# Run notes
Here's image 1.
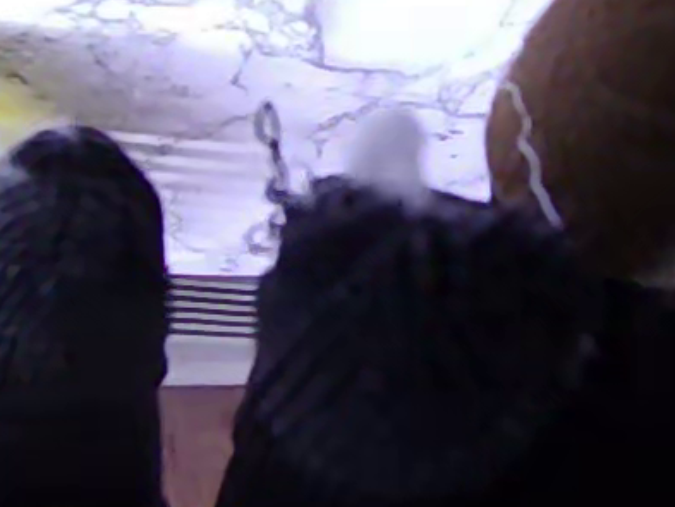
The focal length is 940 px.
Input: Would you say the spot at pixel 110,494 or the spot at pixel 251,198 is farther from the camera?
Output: spot at pixel 251,198
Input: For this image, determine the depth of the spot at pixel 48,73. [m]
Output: 0.258
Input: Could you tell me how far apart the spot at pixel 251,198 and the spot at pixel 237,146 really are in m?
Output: 0.062
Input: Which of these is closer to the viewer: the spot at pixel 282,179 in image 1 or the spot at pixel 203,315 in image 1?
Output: spot at pixel 282,179 in image 1
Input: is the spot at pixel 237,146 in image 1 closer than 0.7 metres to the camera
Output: Yes.
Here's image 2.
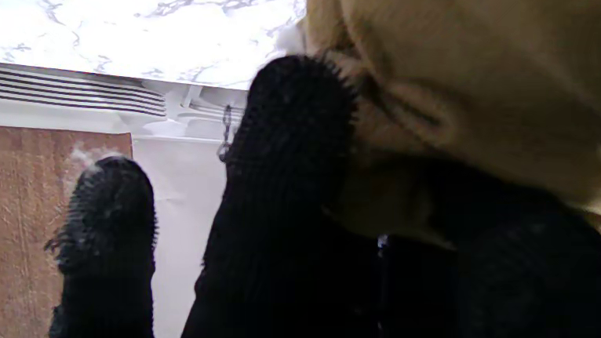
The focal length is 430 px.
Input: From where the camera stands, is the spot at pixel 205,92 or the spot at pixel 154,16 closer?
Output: spot at pixel 154,16
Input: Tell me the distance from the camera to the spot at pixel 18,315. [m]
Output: 0.406
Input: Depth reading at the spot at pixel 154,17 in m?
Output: 0.314
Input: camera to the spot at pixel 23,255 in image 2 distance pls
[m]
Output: 0.416
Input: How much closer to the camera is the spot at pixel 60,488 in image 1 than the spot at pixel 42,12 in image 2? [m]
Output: 0.184
